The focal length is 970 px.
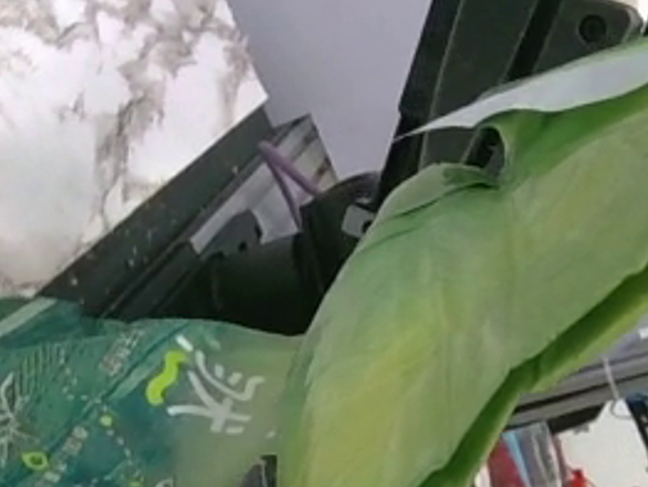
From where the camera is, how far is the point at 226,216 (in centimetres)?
63.5

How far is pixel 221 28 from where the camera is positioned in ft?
2.443

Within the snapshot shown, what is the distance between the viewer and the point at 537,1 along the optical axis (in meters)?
0.288

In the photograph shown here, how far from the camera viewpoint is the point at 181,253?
1.850ft

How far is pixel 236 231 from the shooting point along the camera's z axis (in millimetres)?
638

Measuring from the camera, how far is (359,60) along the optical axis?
825mm

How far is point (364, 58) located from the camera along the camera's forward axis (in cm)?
82.3

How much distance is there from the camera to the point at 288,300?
0.541 meters

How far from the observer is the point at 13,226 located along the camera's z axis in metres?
0.427
